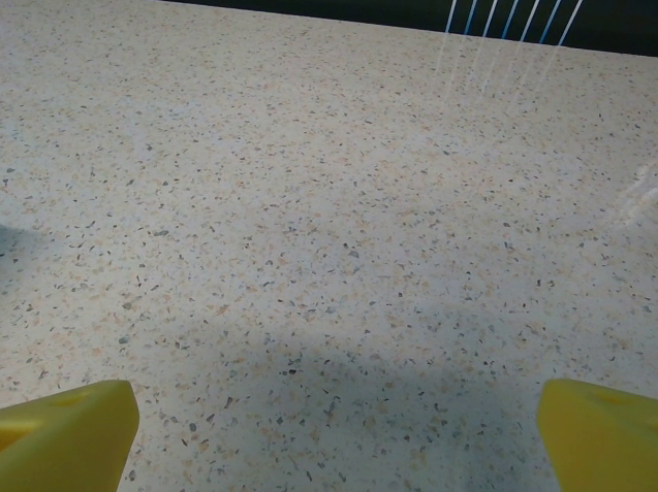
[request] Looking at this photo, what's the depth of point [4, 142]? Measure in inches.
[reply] Roughly 9.9 inches from the viewpoint.
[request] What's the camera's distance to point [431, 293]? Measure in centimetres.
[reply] It's 19.7 centimetres away.
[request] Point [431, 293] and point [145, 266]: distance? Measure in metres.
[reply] Looks like 0.141 metres.
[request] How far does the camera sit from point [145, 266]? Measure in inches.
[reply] 7.8 inches or so.
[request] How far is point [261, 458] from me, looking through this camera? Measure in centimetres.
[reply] I'd say 14.8 centimetres.
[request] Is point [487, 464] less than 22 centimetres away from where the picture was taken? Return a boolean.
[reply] true
